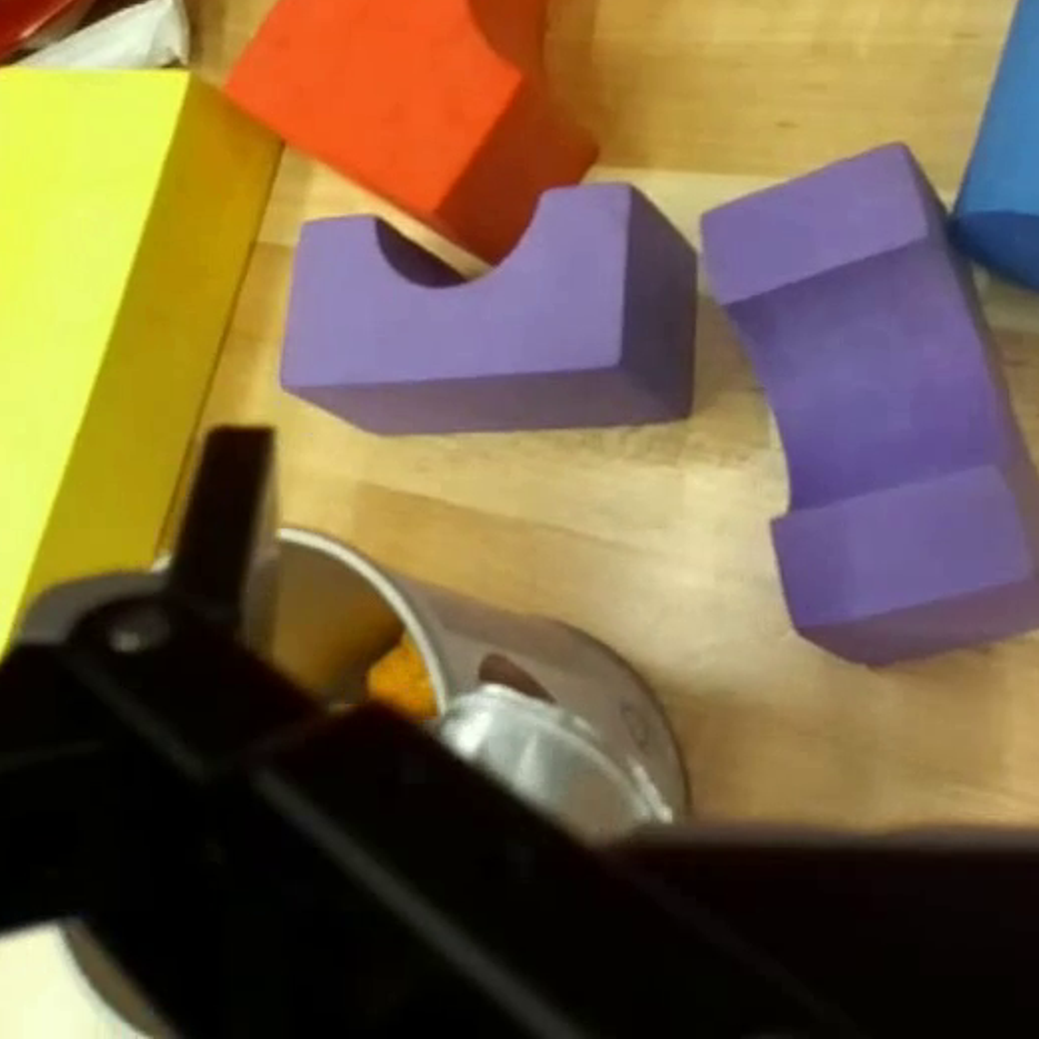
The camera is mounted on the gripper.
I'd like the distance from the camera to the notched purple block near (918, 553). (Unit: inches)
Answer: Roughly 8.6 in from the viewpoint.
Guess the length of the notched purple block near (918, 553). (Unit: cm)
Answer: Roughly 8.0 cm.
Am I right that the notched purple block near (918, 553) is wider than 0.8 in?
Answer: yes
